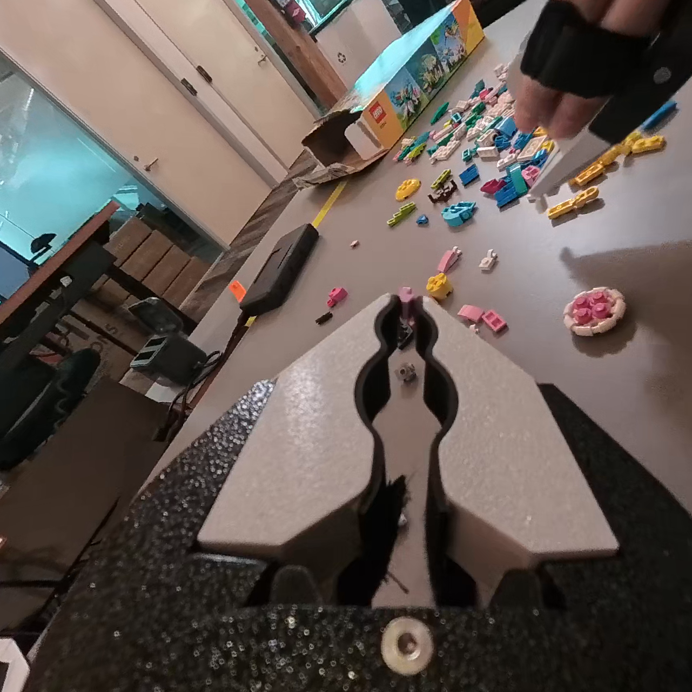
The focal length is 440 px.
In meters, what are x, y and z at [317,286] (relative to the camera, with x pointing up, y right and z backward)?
(0.061, -0.024, -0.455)

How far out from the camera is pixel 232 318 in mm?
579

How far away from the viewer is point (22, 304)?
4.843ft

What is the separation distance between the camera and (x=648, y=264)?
19.5cm

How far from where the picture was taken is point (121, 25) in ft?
12.889

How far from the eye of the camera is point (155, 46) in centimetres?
406.6

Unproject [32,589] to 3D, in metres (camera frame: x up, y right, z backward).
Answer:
(-0.235, -0.296, -0.468)

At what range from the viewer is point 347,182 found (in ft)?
2.031

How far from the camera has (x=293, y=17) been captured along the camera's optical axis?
3.250 metres

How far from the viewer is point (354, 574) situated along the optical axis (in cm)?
20.6

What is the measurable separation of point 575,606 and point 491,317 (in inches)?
8.16

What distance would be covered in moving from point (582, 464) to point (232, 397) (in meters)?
0.380

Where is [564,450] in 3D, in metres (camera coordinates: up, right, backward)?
(-0.019, 0.040, -0.075)

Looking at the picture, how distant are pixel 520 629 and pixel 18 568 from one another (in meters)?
0.567

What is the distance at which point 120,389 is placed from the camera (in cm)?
54.3

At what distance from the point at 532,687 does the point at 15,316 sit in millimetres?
1799
